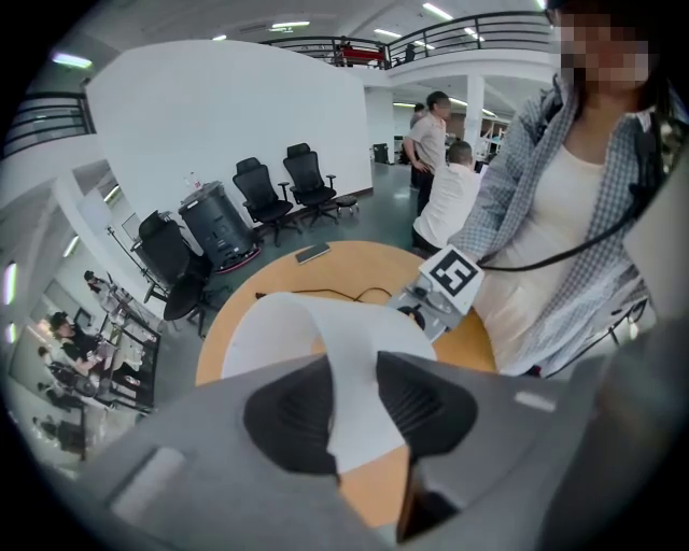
the point at 402,205 z-depth	2.45 metres
3D dist the point at 224,281 to the point at 402,205	2.79 metres
the point at 290,217 camera depth	2.46 metres
the point at 357,243/the point at 263,284 farther from lens	The point at 357,243
sensor-to-point at 404,161 distance	4.36 metres
nearest to cam (the point at 262,199|the point at 224,281)	The point at 224,281
the point at 357,243 to the point at 290,217 dist	2.14 metres
